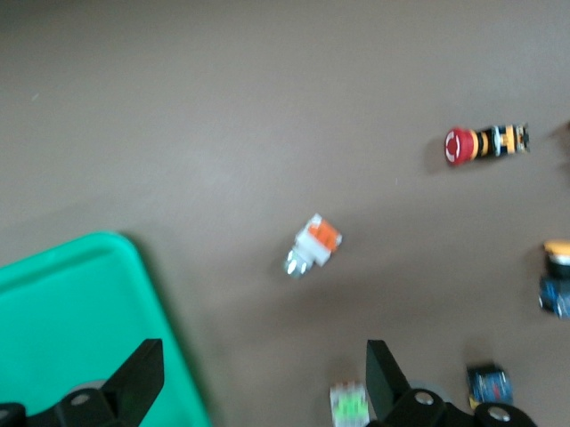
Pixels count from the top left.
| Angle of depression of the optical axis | 87 deg |
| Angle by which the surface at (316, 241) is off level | 2 deg |
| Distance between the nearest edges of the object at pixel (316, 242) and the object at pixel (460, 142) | 145 mm |
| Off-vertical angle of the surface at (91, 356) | 89 deg |
